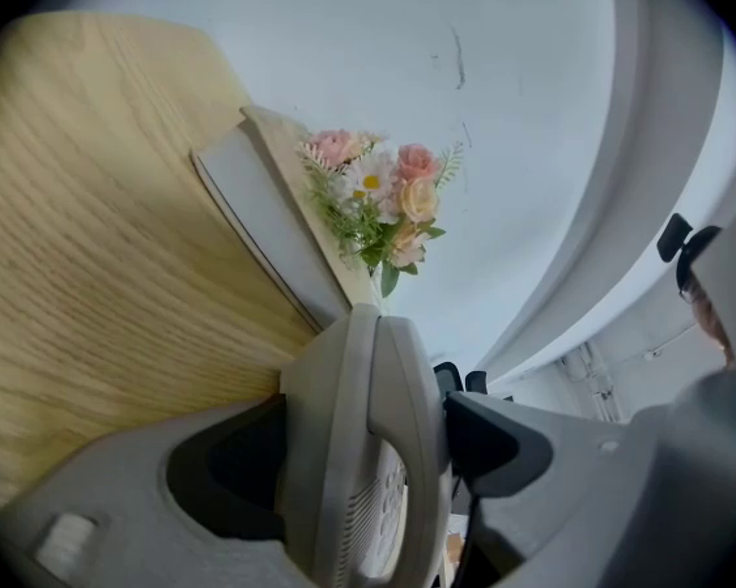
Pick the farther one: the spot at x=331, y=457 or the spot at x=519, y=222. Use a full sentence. As for the spot at x=331, y=457 and the spot at x=519, y=222, the farther away is the spot at x=519, y=222.
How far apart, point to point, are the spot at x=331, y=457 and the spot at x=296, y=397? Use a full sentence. Measured in 3D, the distance from the spot at x=331, y=457 to the spot at x=296, y=397 is 3.4 centimetres.
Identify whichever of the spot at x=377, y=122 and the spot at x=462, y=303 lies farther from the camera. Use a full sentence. Comparing how far the spot at x=377, y=122 and the spot at x=462, y=303 are from the camera, the farther is the spot at x=462, y=303.
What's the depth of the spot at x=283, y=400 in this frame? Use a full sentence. In this image, the depth of the spot at x=283, y=400 is roughly 7.9 centimetres.
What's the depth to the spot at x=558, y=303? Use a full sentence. The estimated depth of the spot at x=558, y=303 from the camera is 66.9 centimetres.
